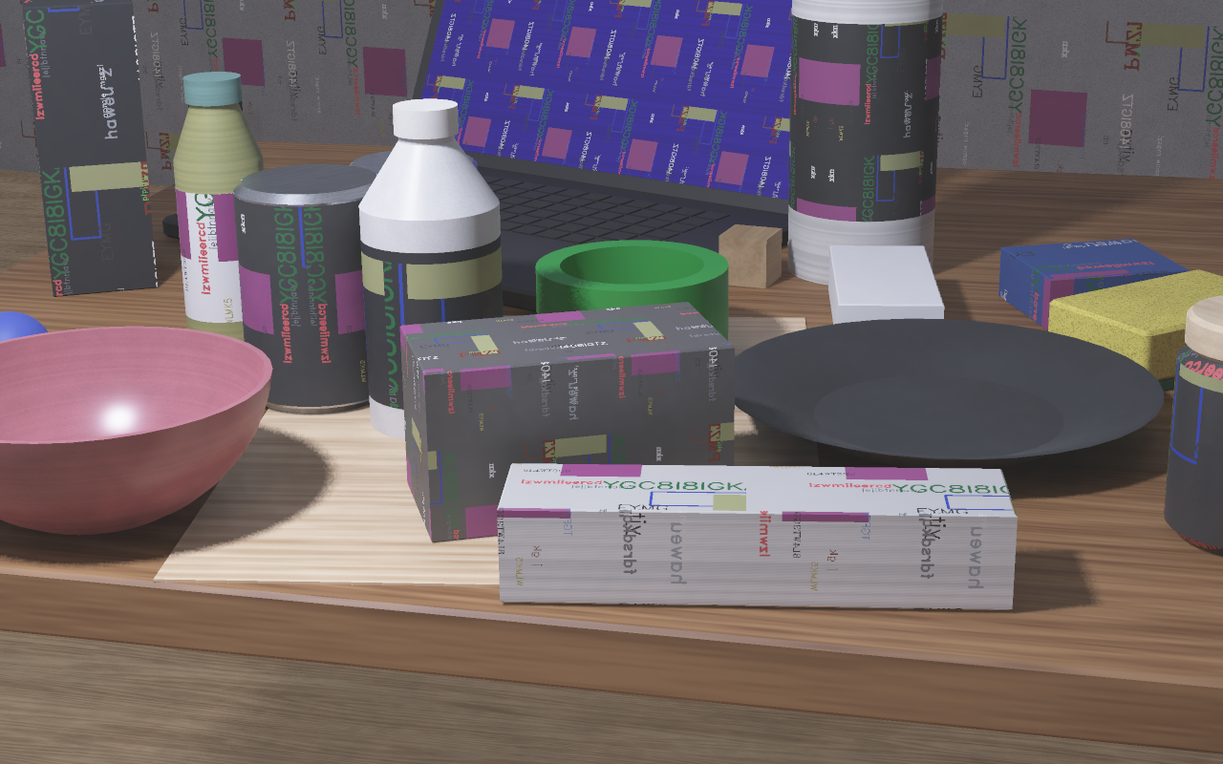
<question>Out of the spot at pixel (79, 223) and the box at (557, 401), which one is the farther away?
Options: the box at (557, 401) | the spot at pixel (79, 223)</question>
<answer>the spot at pixel (79, 223)</answer>
<question>camera to the bottle at (208, 199) distance pls
Options: 205.7 centimeters | 54.8 centimeters | 106.2 centimeters</question>
<answer>106.2 centimeters</answer>
<question>Does the spot at pixel (510, 336) or the spot at pixel (889, 58) sit farther from the camera?
Options: the spot at pixel (510, 336) | the spot at pixel (889, 58)</question>
<answer>the spot at pixel (889, 58)</answer>
